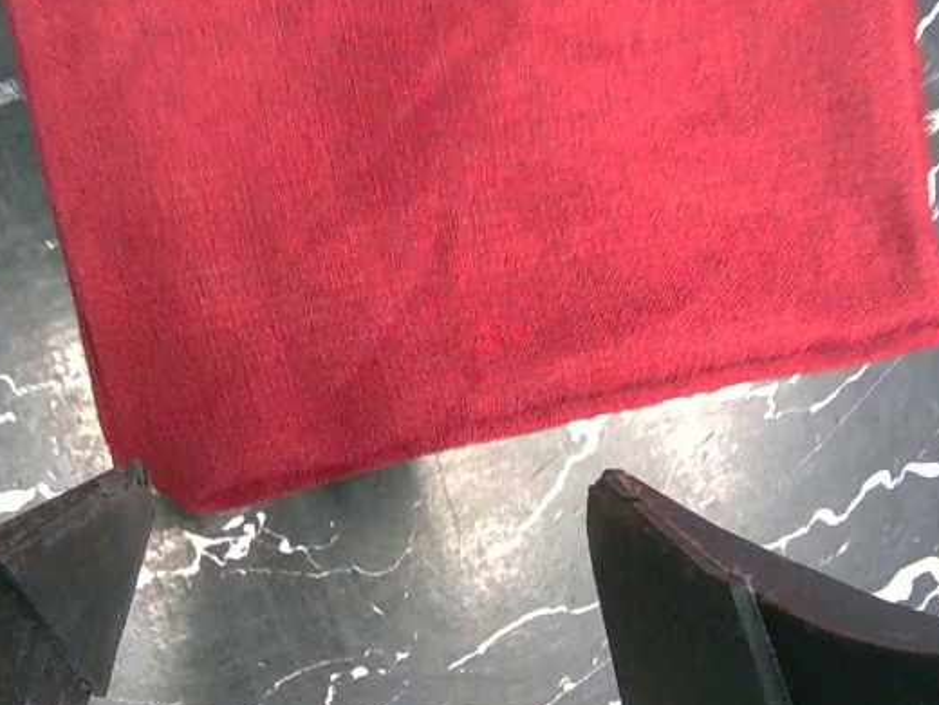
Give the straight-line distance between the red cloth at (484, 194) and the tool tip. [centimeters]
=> 10.4
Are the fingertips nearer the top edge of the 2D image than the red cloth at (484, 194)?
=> no
